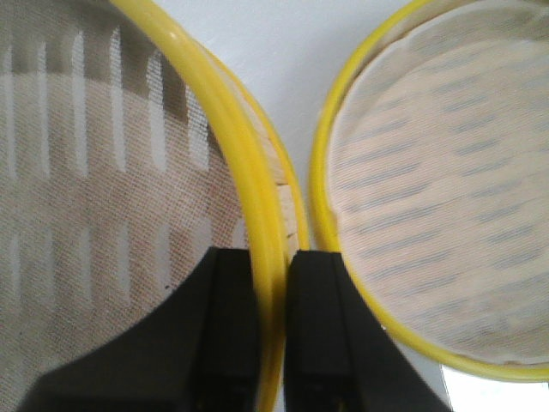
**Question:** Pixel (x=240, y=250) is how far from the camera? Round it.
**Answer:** 11 cm

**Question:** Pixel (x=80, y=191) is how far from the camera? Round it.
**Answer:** 16 cm

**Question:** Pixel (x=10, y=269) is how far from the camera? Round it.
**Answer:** 17 cm

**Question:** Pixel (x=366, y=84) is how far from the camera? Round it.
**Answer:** 26 cm

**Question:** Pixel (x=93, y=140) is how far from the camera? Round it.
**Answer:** 16 cm

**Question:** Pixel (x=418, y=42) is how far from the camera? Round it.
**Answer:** 26 cm

